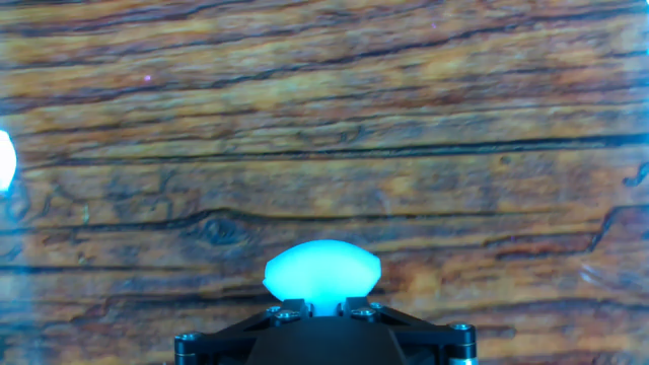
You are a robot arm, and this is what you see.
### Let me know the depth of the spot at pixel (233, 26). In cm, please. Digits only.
29.5

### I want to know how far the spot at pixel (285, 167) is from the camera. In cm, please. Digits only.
29.9

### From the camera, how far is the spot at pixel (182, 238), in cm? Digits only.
30.5

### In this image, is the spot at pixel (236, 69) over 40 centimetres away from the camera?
no

